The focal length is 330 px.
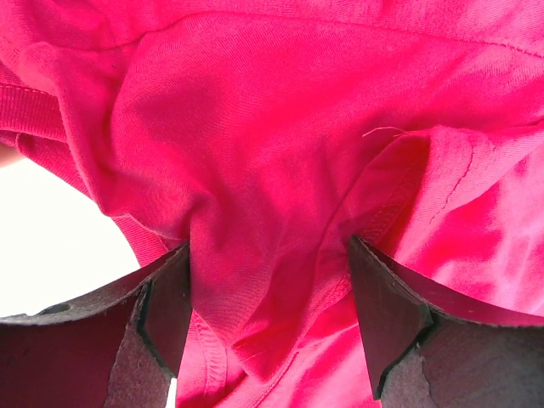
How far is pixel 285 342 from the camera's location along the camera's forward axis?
0.145 meters

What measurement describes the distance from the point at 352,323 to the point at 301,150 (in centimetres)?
8.2

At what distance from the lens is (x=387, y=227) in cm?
13.3

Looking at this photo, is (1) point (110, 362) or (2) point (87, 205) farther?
(2) point (87, 205)

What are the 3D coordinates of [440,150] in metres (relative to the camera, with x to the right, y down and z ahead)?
(0.057, -0.019, 0.115)

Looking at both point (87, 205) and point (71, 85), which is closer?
point (71, 85)

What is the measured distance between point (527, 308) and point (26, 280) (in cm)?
25.1

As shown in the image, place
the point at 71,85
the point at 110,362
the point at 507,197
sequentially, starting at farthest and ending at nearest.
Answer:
1. the point at 507,197
2. the point at 71,85
3. the point at 110,362

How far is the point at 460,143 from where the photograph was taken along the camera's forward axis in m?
0.116

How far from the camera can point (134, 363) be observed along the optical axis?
0.267 ft

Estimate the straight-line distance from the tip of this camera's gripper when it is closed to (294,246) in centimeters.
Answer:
1.4

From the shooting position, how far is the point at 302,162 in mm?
129

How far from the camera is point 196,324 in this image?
0.491 feet

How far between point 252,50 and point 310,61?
0.021m

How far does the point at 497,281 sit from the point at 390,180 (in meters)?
0.075

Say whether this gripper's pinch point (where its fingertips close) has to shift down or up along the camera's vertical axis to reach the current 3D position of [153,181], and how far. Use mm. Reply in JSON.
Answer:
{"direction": "up", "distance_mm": 27}

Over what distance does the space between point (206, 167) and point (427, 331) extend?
8.9 cm

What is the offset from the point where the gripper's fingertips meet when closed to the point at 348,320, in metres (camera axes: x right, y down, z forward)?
(0.034, 0.034, 0.001)

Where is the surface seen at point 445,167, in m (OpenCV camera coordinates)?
(0.060, -0.013, 0.117)

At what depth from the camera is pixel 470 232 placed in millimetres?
145

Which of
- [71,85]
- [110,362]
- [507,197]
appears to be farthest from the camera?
[507,197]

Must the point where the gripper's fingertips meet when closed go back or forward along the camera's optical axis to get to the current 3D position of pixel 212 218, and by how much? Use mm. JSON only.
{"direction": "back", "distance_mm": 23}

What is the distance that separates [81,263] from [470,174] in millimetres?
176

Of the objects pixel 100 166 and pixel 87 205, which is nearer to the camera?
pixel 100 166

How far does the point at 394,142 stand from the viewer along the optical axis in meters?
0.123

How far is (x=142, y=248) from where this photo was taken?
14.0 cm

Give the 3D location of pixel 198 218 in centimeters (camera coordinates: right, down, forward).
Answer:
(-3.0, 0.5, 12.6)
